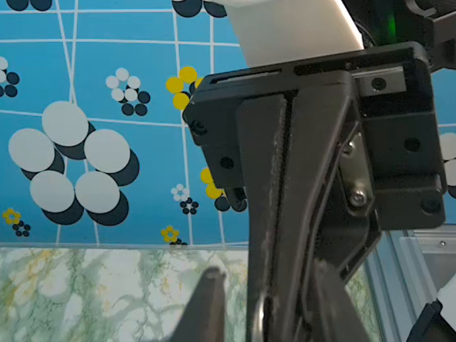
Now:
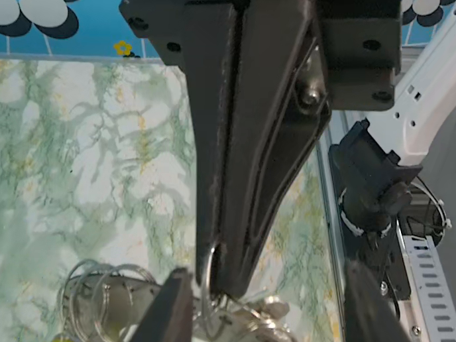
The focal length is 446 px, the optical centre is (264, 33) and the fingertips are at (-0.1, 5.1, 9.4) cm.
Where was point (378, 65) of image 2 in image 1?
[422, 171]
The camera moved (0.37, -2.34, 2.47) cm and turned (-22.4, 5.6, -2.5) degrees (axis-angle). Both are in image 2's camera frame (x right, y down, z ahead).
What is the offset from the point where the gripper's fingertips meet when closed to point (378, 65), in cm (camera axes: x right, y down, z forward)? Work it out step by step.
In image 1: (422, 171)
Lens distortion: small, but non-square pixels can throw off triangulation
Depth ≈ 17.2 cm
Right of the camera = (x - centre x) * depth / focal length = (378 - 264) * 17.2 / 446 = 4.4 cm
Down from the camera = (y - centre y) * depth / focal length = (65 - 33) * 17.2 / 446 = 1.2 cm
Offset = (right, down, depth) - fingertips = (4.4, 1.2, 17.2) - (-0.1, 5.1, 9.4) = (4.5, -3.9, 7.8) cm
If I closed now, would that point be between the fingertips? no
